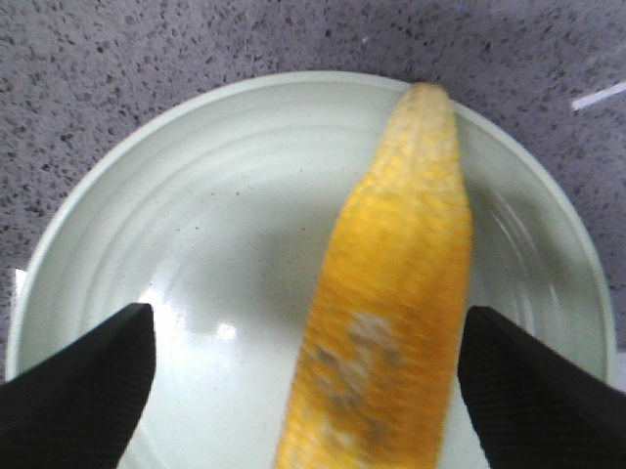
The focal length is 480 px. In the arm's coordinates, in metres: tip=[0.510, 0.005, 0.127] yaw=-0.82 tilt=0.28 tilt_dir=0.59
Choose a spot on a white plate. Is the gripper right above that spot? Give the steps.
White plate: pixel (202, 220)
Spot straight below the gripper: (312, 326)
Offset right in the picture ~ -0.038 m
Offset up in the picture ~ 0.022 m
Picture right, in the arm's axes = (cos(yaw), sin(yaw)) = (cos(-0.82), sin(-0.82)) = (0.682, -0.731)
Picture up, in the arm's axes = (-sin(yaw), cos(yaw)) = (0.731, 0.682)
Move = offset right * picture right + offset up * picture up = -0.038 * (0.682, -0.731) + 0.022 * (0.731, 0.682) = (-0.010, 0.043) m
Goal = tip + move = (0.510, 0.005) + (-0.010, 0.043) = (0.500, 0.048) m
Distance to move = sqrt((-0.010)**2 + 0.043**2) = 0.044 m
Lined up (within 0.02 m)? 0.044 >= 0.02, so no
